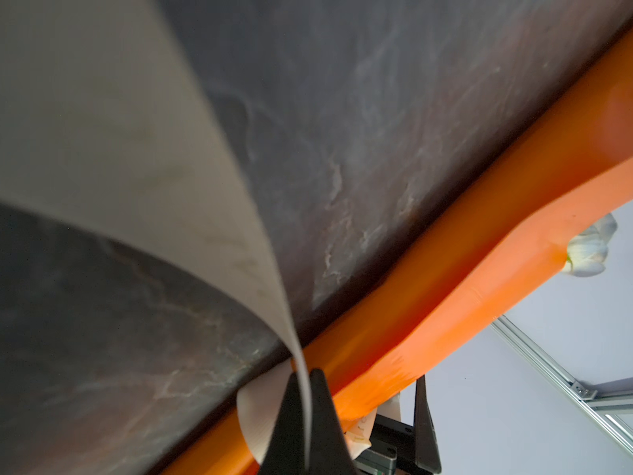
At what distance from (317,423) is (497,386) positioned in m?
0.871

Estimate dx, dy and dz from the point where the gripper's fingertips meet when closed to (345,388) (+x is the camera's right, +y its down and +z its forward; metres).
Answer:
(0.019, 0.012, 0.023)

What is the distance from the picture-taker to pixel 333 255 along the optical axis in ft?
0.285

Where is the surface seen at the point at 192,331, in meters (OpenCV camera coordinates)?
(-0.030, 0.021, 0.062)

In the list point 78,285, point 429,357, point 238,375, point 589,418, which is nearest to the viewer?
point 78,285

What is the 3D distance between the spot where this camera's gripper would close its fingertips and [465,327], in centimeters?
9.8

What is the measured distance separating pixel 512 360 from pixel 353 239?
89.8cm

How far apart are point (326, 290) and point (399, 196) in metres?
0.043

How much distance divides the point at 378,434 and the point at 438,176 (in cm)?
29.1

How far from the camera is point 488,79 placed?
7.5cm

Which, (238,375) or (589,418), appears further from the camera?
(589,418)

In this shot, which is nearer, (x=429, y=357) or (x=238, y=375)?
(x=238, y=375)

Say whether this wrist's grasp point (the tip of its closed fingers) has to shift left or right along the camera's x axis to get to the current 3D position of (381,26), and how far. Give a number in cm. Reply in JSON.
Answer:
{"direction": "right", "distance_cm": 1.6}

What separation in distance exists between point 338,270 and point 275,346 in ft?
0.137

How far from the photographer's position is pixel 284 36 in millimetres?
32

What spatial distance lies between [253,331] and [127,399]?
36mm

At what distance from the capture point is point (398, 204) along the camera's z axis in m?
0.094

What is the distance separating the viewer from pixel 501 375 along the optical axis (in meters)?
0.743

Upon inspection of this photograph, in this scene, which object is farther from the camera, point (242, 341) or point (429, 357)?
point (429, 357)

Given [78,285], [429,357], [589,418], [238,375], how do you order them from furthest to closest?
1. [589,418]
2. [429,357]
3. [238,375]
4. [78,285]

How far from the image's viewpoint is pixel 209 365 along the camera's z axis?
81 mm

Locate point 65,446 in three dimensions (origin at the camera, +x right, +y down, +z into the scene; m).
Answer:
(-0.059, 0.045, 0.059)

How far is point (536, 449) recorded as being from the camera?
0.668 meters

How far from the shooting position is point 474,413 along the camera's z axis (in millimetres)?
706

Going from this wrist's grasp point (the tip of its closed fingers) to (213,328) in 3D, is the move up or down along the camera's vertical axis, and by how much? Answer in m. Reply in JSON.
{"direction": "up", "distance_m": 0.028}

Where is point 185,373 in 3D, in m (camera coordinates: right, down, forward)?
(-0.037, 0.036, 0.074)

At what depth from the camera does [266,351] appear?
107mm
